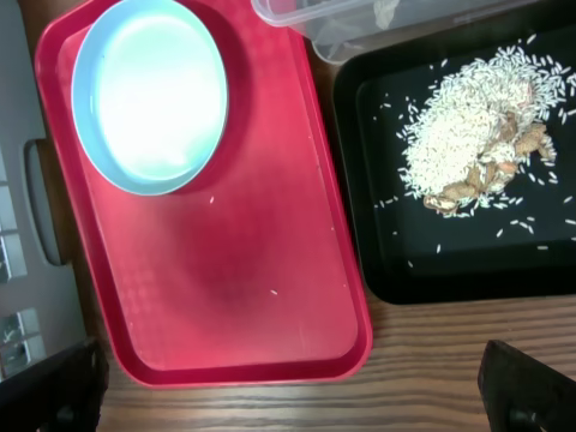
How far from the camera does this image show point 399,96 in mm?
306

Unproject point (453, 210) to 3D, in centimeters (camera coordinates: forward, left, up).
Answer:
(30.1, -12.9, 0.4)

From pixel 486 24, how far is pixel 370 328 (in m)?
0.24

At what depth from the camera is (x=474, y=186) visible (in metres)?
0.29

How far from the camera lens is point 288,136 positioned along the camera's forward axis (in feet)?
1.13

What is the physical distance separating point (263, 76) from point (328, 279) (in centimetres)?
19.0

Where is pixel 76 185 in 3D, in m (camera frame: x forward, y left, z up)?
(0.435, 0.236, 0.034)

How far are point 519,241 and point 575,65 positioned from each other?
0.13 metres

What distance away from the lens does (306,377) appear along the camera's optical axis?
35.9cm

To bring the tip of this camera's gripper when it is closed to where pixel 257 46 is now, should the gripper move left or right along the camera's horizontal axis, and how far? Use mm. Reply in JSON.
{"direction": "left", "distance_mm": 28}

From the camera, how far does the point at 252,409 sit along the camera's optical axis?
399mm

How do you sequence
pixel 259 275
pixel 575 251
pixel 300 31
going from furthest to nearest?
pixel 259 275 → pixel 575 251 → pixel 300 31

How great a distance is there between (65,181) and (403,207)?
0.36 metres

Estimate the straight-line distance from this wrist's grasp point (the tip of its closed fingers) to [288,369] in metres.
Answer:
0.30

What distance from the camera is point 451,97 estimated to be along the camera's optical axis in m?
0.29

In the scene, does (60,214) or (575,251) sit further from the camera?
(60,214)

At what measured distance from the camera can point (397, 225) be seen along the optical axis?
0.32 meters

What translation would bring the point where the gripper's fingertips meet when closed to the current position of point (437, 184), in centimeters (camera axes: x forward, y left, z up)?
(20.5, -11.5, 5.9)

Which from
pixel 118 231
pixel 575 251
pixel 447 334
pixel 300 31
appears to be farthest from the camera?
pixel 118 231

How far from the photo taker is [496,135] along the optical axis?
0.28 m

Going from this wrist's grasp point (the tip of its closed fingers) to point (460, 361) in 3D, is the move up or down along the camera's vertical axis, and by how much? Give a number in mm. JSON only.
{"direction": "down", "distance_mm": 85}

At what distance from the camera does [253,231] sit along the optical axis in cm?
37.0

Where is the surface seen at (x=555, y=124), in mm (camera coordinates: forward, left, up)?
(269, -188, 65)

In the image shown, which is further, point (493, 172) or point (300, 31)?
point (493, 172)

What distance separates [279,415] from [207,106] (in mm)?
311

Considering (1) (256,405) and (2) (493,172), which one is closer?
(2) (493,172)

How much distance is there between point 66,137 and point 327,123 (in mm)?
299
